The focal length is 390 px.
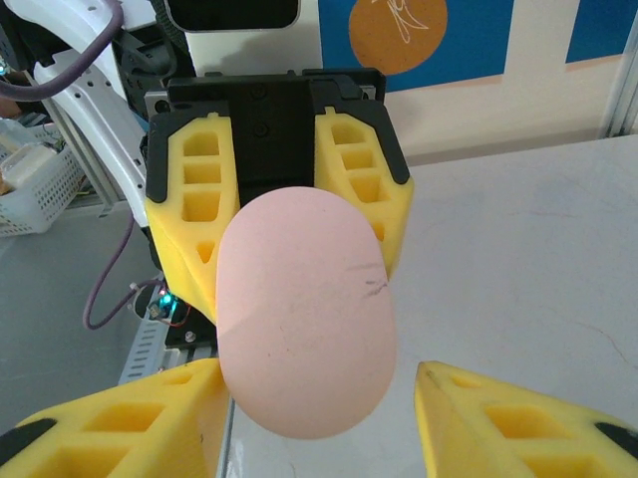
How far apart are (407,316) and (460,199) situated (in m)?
0.261

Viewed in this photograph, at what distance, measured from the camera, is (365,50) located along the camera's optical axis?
2.171ft

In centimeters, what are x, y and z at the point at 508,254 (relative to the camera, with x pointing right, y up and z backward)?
(26.3, -2.1, -53.4)

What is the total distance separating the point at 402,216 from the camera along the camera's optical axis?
0.378ft

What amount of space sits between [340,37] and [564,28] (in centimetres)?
37.8

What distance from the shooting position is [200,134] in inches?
4.95

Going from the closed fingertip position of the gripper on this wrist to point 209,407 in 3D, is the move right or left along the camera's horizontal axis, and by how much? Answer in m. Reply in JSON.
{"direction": "left", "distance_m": 0.023}

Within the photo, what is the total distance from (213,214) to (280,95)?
6.1cm

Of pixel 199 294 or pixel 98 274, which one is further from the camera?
pixel 98 274

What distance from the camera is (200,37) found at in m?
0.141

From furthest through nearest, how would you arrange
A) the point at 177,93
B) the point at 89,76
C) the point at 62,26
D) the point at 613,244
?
the point at 613,244, the point at 89,76, the point at 62,26, the point at 177,93

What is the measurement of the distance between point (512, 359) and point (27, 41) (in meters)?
0.579

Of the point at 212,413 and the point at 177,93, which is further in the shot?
the point at 177,93

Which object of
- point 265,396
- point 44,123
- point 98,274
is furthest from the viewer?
point 44,123

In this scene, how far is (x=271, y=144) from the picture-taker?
6.11 inches

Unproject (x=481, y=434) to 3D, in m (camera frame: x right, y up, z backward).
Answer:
(0.026, -0.031, -0.061)

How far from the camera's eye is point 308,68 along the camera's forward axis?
0.162m

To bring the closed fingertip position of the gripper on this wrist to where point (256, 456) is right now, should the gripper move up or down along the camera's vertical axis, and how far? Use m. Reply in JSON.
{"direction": "down", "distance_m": 0.180}

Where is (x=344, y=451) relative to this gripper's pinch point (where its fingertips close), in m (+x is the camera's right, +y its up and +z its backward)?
(0.025, -0.170, -0.278)

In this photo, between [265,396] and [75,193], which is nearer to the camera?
[265,396]

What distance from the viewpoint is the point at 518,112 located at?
746 mm

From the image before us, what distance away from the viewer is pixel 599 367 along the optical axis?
0.396 m

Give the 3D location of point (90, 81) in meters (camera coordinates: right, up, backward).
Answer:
(-0.232, 0.162, -0.397)

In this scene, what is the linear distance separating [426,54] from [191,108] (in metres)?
0.645

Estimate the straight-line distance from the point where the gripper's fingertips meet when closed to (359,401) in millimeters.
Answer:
14

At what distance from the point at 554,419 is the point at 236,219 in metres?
0.074

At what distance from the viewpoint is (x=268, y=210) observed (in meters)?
0.095
